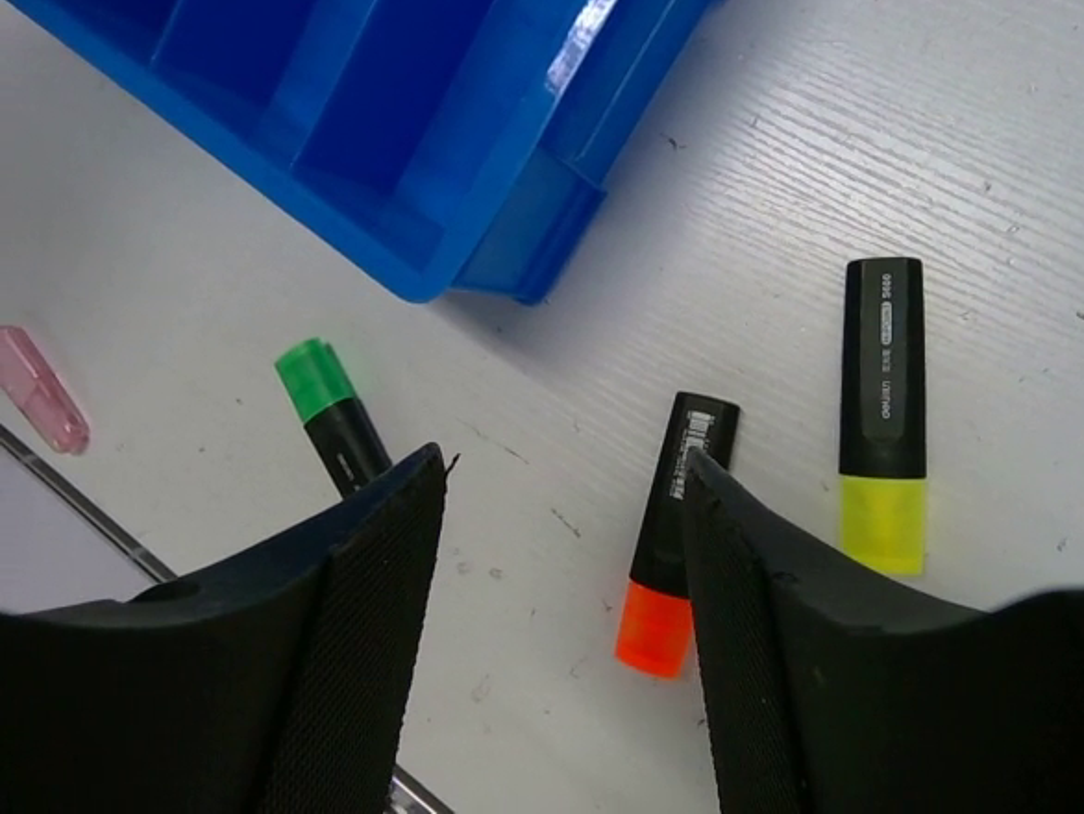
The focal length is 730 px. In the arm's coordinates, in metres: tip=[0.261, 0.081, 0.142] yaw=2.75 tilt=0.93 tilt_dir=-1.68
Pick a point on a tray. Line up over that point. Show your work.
Tray: pixel (372, 93)
Going straight down, the gripper lands at: (690, 426)
Offset right in the image: about -0.113 m
Offset up in the image: about 0.122 m
Image right, in the arm's axes = (cos(yaw), sin(yaw)) = (cos(2.75), sin(2.75)) = (-0.924, 0.382)
Image up, in the arm's axes = (-sin(yaw), cos(yaw)) = (-0.382, -0.924)
Move = offset right * image right + offset up * image up = -0.113 * (-0.924, 0.382) + 0.122 * (-0.382, -0.924) = (0.058, -0.156) m
Goal = tip + move = (0.261, 0.081) + (0.058, -0.156) = (0.319, -0.075) m
Distance to move = sqrt(0.058^2 + (-0.156)^2) = 0.166 m
Lined up before the move (within 0.02 m)? 0.166 >= 0.02, so no
